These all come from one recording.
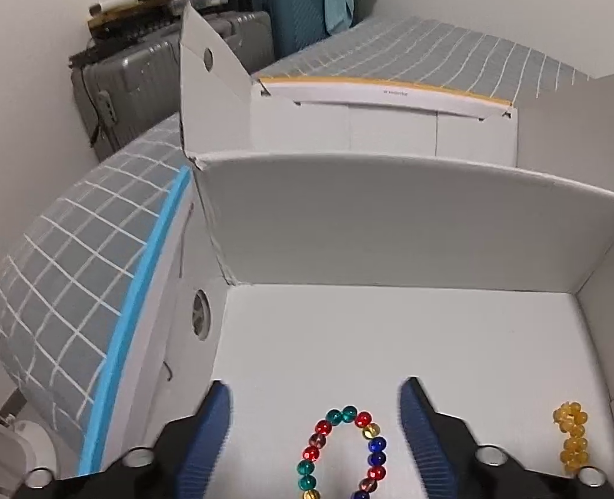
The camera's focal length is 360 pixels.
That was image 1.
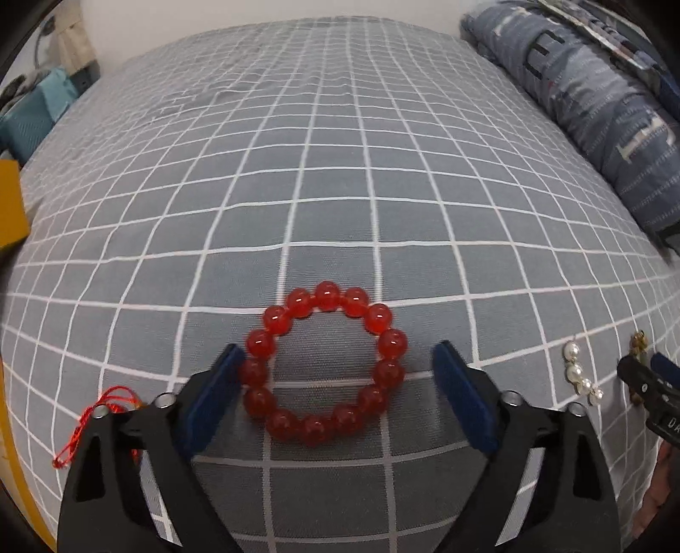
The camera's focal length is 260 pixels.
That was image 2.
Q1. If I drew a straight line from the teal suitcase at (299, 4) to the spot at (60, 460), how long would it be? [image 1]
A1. roughly 1347 mm

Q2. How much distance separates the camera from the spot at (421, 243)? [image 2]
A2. roughly 148 mm

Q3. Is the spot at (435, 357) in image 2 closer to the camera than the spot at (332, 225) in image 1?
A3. yes

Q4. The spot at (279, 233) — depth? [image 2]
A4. roughly 148 mm

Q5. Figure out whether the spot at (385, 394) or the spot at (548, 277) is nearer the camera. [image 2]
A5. the spot at (385, 394)

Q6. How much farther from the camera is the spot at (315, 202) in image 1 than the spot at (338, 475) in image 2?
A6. 151 mm

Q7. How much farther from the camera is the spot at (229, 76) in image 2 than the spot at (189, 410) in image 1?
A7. 142 mm

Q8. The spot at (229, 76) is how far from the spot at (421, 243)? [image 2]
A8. roughly 468 mm

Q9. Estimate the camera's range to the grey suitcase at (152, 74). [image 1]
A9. roughly 591 mm

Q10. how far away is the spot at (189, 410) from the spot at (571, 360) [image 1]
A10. roughly 300 mm

